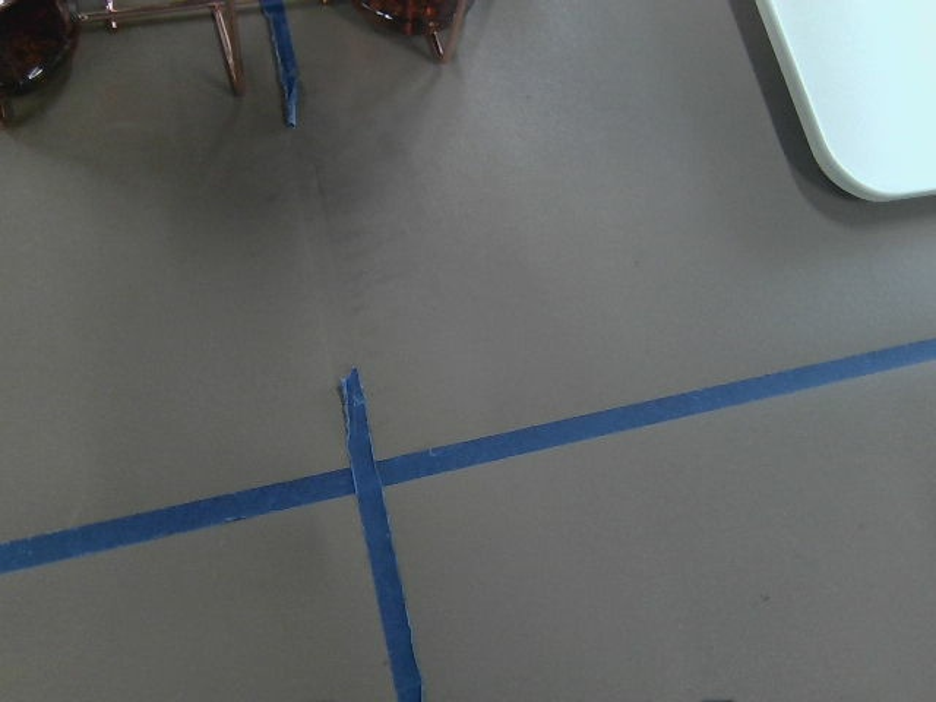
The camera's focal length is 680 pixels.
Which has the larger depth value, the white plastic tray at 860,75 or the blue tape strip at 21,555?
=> white plastic tray
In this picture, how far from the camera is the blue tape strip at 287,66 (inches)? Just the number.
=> 11.5
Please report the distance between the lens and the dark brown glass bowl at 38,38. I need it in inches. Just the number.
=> 10.4
